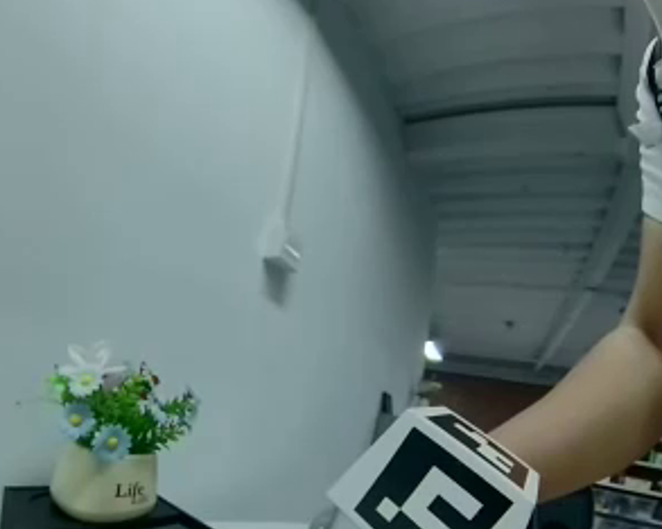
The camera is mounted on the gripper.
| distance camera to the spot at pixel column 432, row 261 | 2.70 m |
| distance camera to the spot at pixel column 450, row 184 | 2.55 m |
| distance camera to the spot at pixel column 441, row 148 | 1.99 m |
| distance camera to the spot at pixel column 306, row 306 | 0.92 m |
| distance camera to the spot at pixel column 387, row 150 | 1.73 m |
